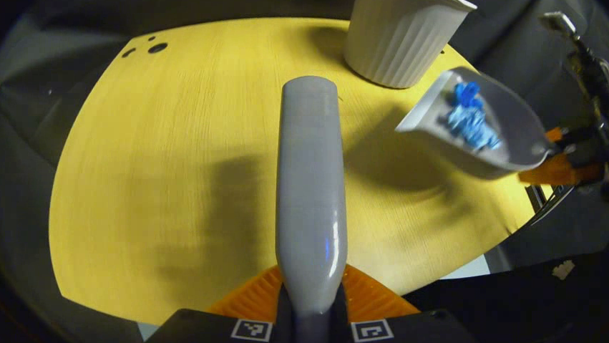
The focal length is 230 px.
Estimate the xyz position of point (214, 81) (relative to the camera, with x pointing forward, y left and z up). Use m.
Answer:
(0.352, 0.161, 0.177)

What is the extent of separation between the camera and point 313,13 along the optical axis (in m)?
0.50

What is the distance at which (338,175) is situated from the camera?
0.389 feet

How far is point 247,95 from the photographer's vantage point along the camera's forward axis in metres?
0.34

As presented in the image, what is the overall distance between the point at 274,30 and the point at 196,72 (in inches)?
9.62

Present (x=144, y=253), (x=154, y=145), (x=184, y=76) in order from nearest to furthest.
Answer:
(x=144, y=253), (x=154, y=145), (x=184, y=76)

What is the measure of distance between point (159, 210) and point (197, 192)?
0.196 ft

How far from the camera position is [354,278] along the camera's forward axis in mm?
117

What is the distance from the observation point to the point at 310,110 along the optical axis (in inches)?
5.10

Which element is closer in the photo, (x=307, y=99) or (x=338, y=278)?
(x=338, y=278)

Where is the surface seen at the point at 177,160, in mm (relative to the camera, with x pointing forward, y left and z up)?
(277, 172, 14)

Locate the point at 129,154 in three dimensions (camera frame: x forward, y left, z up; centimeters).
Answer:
(27.1, 26.3, 2.5)

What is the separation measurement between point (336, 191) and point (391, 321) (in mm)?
76

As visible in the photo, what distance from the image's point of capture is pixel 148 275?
7.97 inches

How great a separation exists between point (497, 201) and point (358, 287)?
368 mm

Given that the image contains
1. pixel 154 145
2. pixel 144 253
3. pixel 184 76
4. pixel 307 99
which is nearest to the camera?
pixel 307 99

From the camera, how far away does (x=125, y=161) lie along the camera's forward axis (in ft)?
0.87

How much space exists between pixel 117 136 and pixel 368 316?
0.42 meters

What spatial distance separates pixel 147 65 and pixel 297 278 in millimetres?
541

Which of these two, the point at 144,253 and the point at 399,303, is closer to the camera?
the point at 399,303

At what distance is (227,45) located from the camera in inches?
16.18

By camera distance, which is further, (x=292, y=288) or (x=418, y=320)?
(x=292, y=288)

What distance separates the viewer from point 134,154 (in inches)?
10.70
